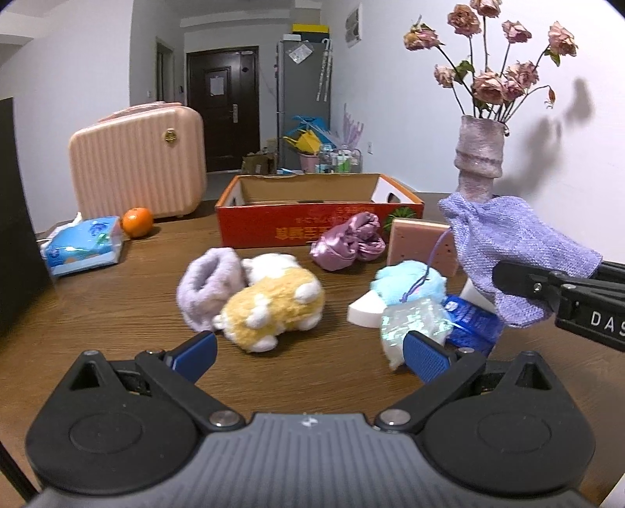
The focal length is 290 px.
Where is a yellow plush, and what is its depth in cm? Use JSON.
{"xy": [274, 309], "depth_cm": 25.7}
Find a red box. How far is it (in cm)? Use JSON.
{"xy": [313, 219], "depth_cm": 44.2}
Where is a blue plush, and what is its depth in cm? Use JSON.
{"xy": [410, 283], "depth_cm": 30.7}
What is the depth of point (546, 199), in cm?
61.4
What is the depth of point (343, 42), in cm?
211.8
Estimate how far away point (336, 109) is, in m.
2.629
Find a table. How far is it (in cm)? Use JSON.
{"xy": [117, 313], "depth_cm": 30.4}
